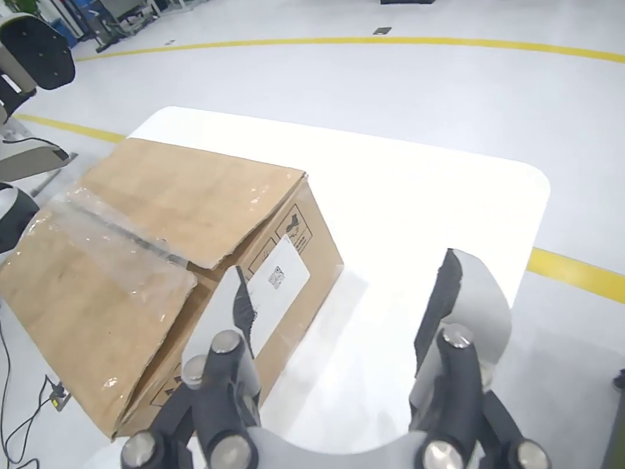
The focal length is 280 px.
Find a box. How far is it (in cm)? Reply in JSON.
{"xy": [154, 203], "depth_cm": 28.2}
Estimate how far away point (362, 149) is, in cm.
49.2
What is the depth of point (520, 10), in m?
1.755
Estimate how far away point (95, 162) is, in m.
1.974
